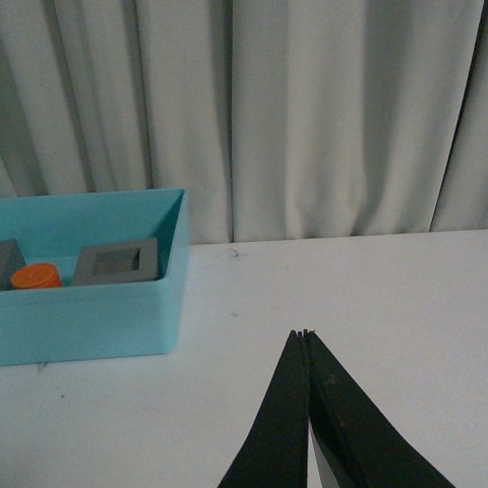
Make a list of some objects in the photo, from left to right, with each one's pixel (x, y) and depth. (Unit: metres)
orange cylinder: [39, 275]; 0.443 m
gray block with square hole: [133, 260]; 0.468 m

